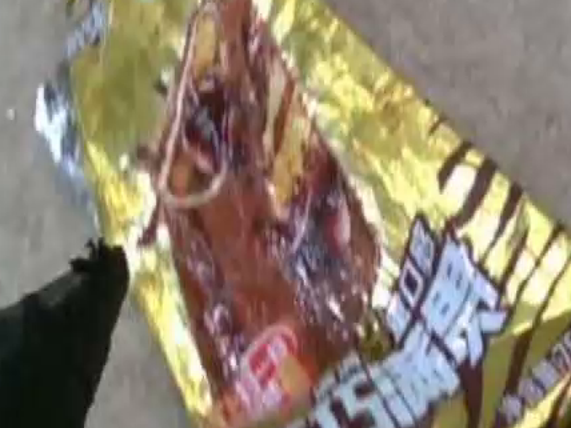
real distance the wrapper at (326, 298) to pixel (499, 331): 35mm
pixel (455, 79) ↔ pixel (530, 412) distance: 65mm
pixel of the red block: not visible
